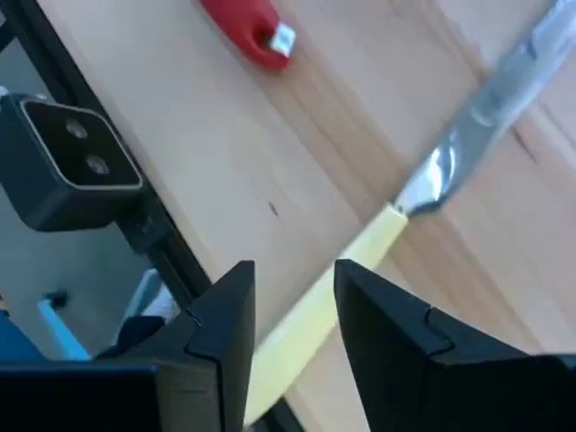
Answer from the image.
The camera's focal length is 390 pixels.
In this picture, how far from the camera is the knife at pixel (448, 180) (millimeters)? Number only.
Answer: 148
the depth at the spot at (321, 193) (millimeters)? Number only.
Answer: 160
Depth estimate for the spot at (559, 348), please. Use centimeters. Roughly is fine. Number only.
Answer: 14
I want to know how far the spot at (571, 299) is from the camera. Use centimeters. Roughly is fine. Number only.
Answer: 14
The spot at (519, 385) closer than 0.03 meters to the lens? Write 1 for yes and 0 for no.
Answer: 0
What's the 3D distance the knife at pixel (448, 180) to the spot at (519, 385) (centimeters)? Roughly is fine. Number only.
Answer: 11
